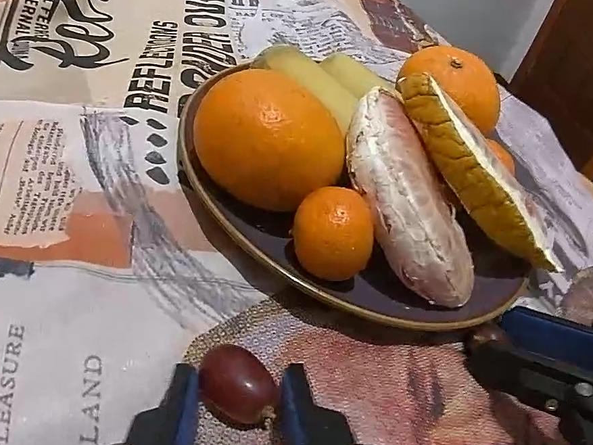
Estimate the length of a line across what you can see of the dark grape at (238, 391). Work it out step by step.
Actual span ≈ 2.3 cm
Opposite edges: (238, 346), (238, 425)
Span in pixels = 425 - 346 = 79 px
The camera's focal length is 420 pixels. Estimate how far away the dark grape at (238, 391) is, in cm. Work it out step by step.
Depth = focal length · actual span / span in pixels = 420 · 2.3 / 79 = 12.2 cm
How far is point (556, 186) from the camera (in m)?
0.283
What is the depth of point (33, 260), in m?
0.136
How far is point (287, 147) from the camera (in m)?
0.142
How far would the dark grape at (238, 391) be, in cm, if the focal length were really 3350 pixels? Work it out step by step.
Depth = focal length · actual span / span in pixels = 3350 · 2.3 / 79 = 97.5 cm
